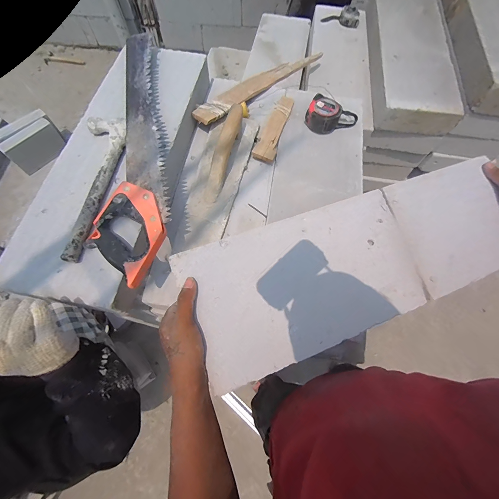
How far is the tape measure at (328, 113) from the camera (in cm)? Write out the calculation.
Endpoints: (310, 101), (354, 125)
True size ≈ 11.6 cm
Apparent size = √((354 − 310)² + (125 − 101)²) = 50 px
Focal length ≈ 260 px
Depth = focal length × true size ÷ apparent size = 260 × 11.6 ÷ 50 = 60.3 cm
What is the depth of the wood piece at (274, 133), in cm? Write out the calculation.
Endpoints: (284, 95), (261, 161)
True size ≈ 16.1 cm
Apparent size = √((284 − 261)² + (161 − 95)²) = 70 px
Depth = focal length × true size ÷ apparent size = 260 × 16.1 ÷ 70 = 59.8 cm
